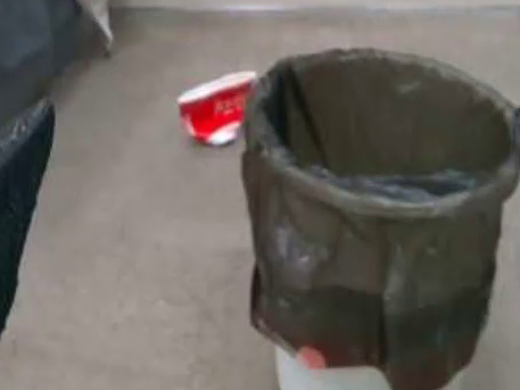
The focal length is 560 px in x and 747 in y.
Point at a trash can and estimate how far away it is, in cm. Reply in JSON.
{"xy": [381, 160], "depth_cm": 63.9}
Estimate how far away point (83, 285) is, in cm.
74.7
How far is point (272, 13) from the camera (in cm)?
154.2
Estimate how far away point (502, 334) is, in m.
0.652
